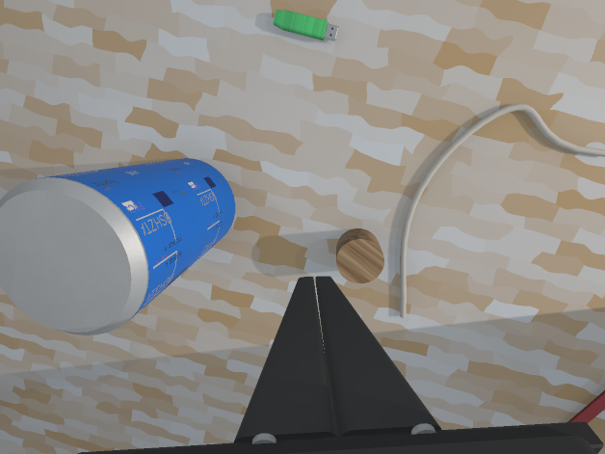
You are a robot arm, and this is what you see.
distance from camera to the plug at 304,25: 0.20 m
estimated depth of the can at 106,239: 0.12 m
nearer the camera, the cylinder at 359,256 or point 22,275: Point 22,275
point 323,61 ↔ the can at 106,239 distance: 0.16 m
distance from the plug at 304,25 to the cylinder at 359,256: 0.15 m
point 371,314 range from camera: 0.25 m
